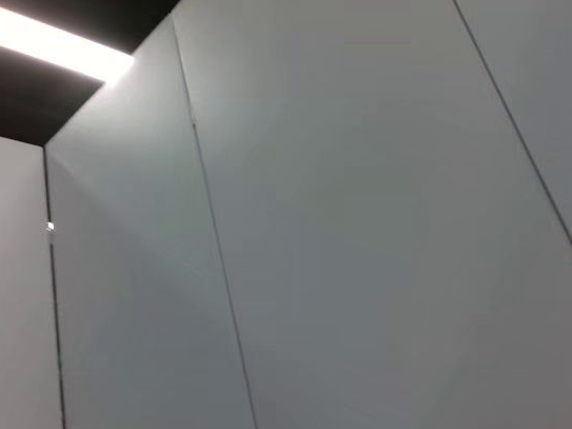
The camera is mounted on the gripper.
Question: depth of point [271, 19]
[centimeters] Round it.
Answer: Close to 84 centimeters.

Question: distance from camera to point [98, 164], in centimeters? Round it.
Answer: Roughly 109 centimeters from the viewpoint.

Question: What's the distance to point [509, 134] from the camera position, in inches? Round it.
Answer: Depth: 23 inches.

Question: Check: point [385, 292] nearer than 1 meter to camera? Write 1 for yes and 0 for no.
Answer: 1

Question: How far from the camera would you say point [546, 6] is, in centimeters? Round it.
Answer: Maybe 58 centimeters.

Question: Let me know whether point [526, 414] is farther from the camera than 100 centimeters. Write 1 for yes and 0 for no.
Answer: 0

